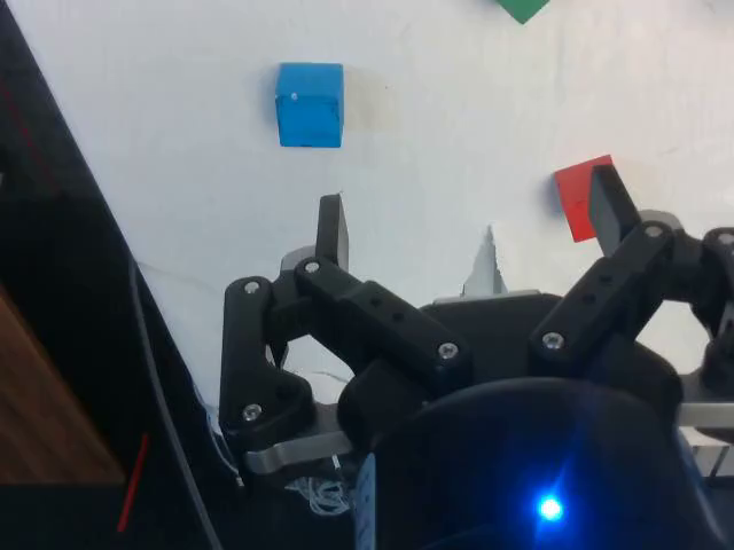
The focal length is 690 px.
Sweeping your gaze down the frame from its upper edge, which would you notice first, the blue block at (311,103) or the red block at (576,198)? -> the blue block
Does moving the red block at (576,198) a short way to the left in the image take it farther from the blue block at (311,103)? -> no
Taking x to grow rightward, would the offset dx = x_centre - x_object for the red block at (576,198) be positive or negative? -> negative
